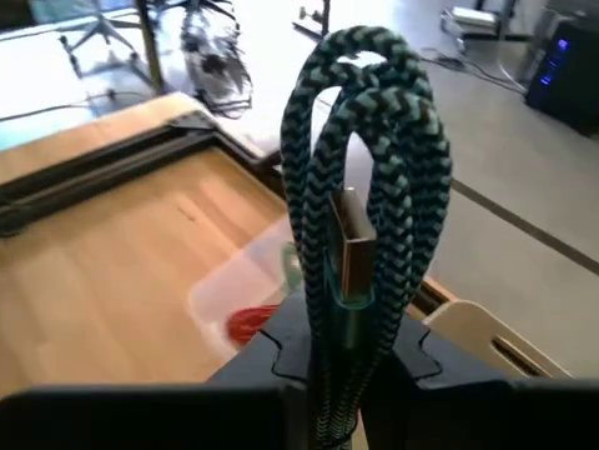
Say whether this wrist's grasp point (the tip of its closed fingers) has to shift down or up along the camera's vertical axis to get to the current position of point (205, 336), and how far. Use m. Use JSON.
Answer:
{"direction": "down", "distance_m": 0.091}

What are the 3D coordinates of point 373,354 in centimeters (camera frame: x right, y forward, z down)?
(1.3, 7.3, 2.3)

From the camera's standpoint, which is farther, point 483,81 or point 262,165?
point 483,81

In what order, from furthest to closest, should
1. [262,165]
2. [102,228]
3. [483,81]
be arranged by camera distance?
[483,81] > [262,165] > [102,228]

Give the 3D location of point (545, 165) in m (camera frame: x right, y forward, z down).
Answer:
(1.264, 2.068, -0.304)

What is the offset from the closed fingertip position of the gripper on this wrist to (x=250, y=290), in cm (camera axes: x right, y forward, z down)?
(-6.3, 32.5, 5.1)

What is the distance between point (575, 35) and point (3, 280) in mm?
2628

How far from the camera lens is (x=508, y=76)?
2.705 meters

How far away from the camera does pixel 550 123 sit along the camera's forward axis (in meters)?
2.352

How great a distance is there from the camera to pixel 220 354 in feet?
1.265

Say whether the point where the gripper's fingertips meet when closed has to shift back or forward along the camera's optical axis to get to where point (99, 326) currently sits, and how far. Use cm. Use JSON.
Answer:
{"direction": "forward", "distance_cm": 29.1}

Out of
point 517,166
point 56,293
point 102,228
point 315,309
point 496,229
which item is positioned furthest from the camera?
point 517,166

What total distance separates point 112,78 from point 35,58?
25.32 inches

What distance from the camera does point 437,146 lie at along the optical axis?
0.200 ft

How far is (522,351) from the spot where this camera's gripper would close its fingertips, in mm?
290

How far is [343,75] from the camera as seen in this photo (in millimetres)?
62

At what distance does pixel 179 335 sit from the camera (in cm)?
39.8

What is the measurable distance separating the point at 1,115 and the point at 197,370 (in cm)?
252.7

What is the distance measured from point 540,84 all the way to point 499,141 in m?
0.490

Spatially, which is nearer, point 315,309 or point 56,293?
point 315,309

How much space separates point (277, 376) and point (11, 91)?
3.011 m

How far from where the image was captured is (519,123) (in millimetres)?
2340

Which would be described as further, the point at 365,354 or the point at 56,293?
the point at 56,293

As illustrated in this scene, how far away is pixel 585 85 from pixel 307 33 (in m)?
2.025

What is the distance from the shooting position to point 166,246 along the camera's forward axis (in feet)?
1.570

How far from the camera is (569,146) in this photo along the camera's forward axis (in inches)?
86.33

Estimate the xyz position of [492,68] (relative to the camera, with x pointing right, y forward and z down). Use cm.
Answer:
(132.4, 277.1, -107.7)
